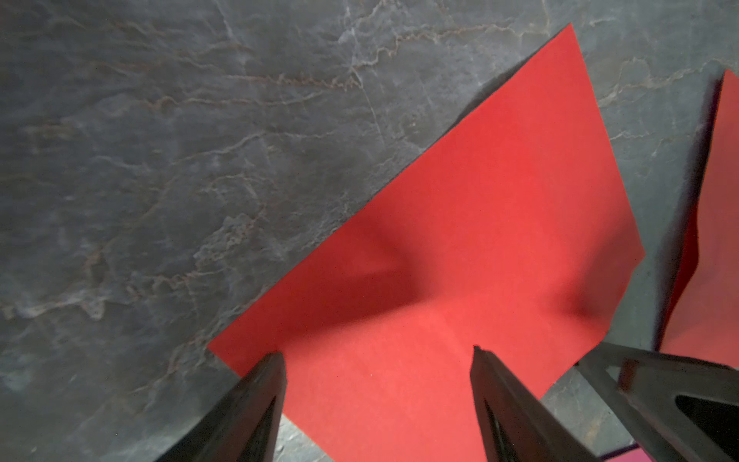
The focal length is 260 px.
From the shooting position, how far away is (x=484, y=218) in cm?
12.2

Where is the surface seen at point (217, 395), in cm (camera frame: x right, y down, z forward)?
(-5.5, 5.6, 9.1)

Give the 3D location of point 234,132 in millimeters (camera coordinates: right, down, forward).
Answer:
(-45, -28, 84)

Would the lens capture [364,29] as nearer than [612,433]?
Yes

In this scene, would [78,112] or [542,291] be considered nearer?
[78,112]

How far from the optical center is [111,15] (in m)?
0.071

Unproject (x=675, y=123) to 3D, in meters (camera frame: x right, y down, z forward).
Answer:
(0.199, -0.063, 0.169)

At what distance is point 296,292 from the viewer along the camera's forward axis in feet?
0.316

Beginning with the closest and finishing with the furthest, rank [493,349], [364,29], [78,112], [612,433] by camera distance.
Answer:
1. [78,112]
2. [364,29]
3. [493,349]
4. [612,433]

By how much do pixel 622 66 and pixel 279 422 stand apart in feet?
0.779

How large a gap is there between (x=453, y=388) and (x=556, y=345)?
0.235ft

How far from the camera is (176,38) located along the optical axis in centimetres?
7.7

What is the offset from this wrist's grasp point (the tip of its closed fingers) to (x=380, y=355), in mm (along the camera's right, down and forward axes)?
(3, 2, 15)

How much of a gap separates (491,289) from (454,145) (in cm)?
6.9

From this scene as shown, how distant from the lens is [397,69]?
101mm

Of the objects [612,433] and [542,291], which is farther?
[612,433]

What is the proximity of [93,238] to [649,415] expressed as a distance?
0.234m

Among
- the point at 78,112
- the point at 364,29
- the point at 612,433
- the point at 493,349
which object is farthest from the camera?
the point at 612,433

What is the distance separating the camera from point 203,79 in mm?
80

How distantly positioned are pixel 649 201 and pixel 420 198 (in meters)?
0.171

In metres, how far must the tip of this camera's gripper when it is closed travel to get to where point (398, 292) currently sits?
0.030

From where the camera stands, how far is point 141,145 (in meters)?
0.076

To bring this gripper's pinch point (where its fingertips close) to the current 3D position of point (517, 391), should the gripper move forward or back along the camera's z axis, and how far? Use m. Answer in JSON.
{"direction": "back", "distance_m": 0.023}

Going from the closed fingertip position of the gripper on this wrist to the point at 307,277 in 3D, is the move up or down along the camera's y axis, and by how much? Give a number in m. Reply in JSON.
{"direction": "up", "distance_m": 0.032}

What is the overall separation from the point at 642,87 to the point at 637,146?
0.032 metres

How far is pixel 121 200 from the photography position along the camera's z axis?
0.250 ft

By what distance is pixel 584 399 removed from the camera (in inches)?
6.56
